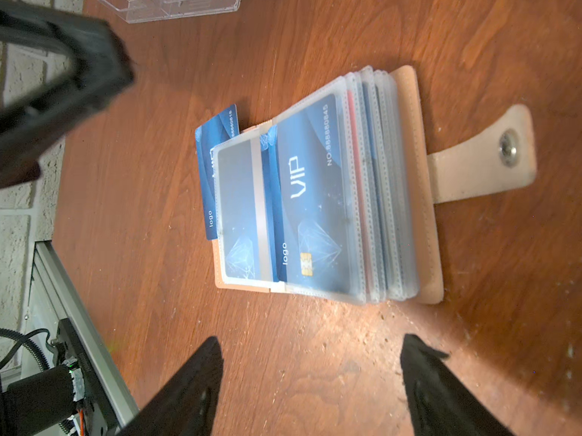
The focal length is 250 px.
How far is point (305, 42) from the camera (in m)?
0.154
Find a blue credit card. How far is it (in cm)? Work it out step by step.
Position in the image: (304, 173)
Edges: (299, 111), (316, 288)
Apparent size = √((316 − 299)² + (288 − 111)²) = 178 px
True size ≈ 8.1 cm
Depth = focal length × true size / apparent size = 250 × 8.1 / 178 = 11.4 cm
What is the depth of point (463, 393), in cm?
6.8
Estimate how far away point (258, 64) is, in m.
0.176
